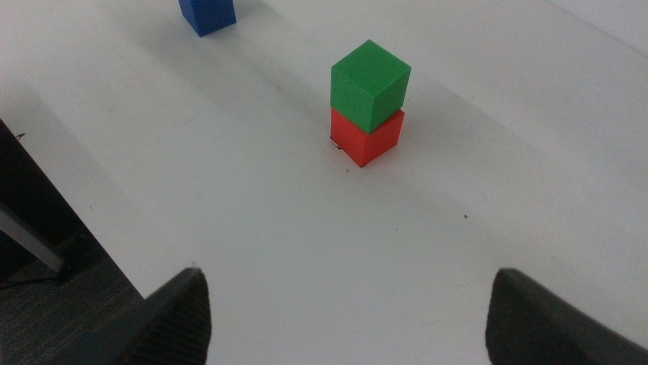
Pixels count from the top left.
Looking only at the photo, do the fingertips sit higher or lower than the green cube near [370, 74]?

lower

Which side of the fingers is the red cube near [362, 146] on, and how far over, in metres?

right 0.029m

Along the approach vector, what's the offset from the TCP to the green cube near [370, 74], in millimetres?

~289mm

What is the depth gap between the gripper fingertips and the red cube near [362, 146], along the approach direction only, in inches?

~12.6in

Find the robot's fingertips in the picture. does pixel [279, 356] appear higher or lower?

lower

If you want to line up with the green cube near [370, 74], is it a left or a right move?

right

